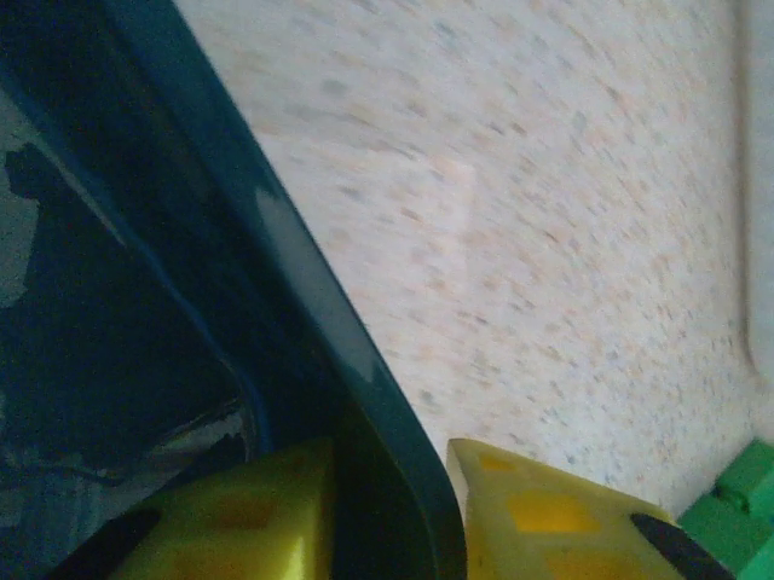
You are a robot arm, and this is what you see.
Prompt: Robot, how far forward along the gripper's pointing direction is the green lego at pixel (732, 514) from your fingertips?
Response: 0.088 m

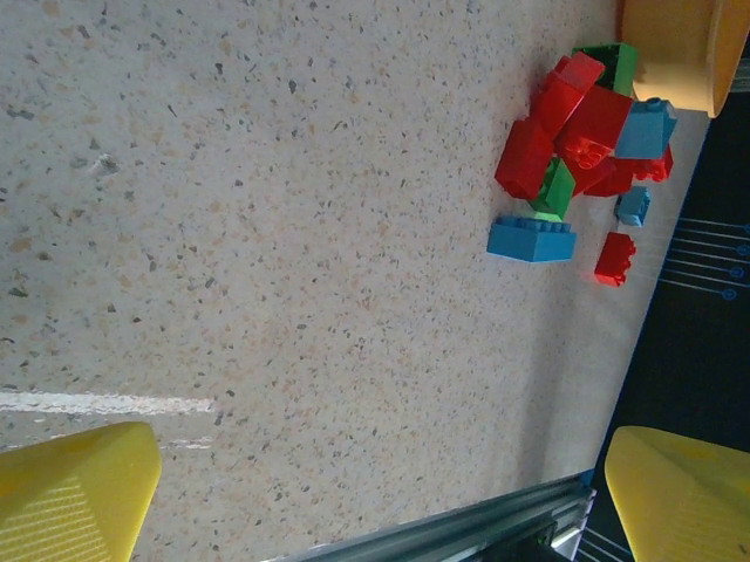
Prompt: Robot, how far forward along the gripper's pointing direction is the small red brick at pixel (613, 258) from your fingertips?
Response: 0.356 m

